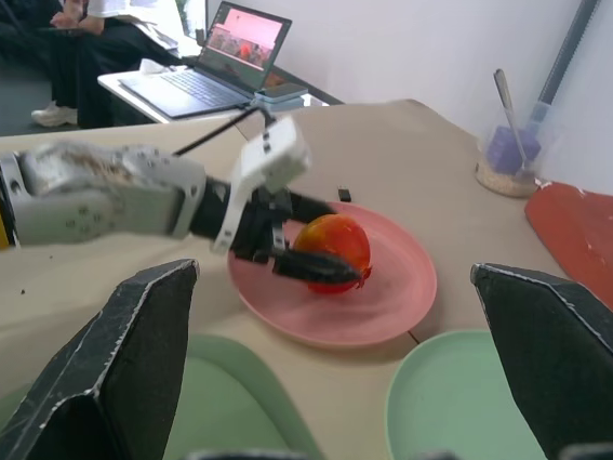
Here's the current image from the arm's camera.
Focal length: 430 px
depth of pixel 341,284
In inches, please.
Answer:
14.1 inches.
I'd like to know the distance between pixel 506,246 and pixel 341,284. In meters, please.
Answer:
0.260 meters.
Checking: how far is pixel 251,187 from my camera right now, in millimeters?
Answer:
303 millimeters.
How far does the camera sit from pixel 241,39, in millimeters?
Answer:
1252 millimeters.
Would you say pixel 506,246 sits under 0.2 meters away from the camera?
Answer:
No.
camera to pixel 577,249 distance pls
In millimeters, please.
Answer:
463 millimeters.
